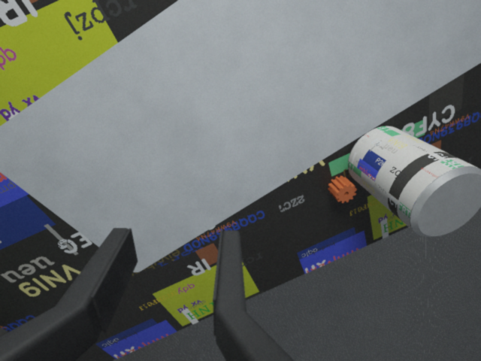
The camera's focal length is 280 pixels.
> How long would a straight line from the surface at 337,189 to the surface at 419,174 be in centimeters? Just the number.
10
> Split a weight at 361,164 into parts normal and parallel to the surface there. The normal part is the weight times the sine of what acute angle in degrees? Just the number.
0
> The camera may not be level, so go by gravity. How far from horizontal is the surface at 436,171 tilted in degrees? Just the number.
90
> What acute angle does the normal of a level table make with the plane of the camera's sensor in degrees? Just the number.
58
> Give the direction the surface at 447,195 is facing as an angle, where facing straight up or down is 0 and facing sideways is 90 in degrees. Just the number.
0
